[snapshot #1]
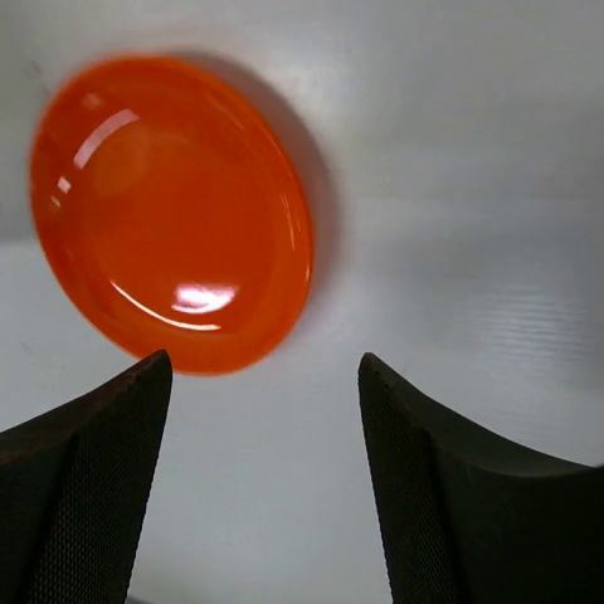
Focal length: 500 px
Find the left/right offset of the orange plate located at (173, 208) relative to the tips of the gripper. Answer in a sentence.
The side offset from the fingertips to the orange plate located at (173, 208) works out to 0.047 meters to the left.
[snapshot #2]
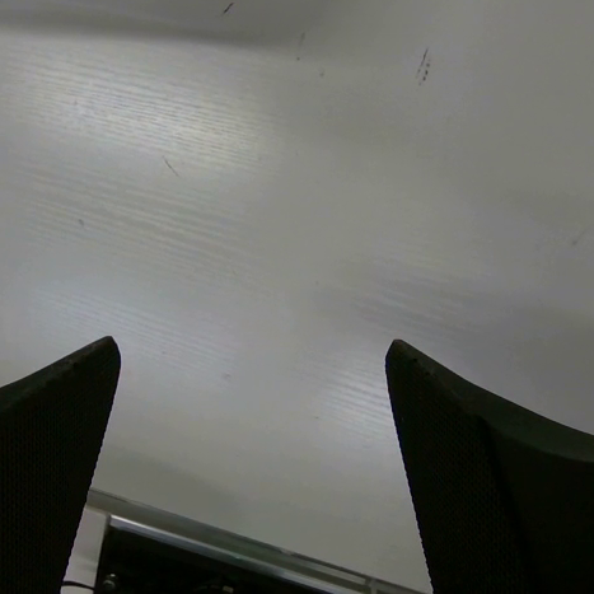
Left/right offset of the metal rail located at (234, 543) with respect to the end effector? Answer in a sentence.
In the left-right direction, the metal rail located at (234, 543) is displaced from the claw by 0.021 meters to the left.
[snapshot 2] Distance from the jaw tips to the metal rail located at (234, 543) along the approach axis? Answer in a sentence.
Ignoring sideways offset, the metal rail located at (234, 543) is ahead of the fingertips along the gripper's axis by 0.008 meters.
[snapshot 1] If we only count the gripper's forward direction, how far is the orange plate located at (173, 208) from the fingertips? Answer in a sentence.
The forward distance from the fingertips along the approach axis to the orange plate located at (173, 208) is 0.103 meters.
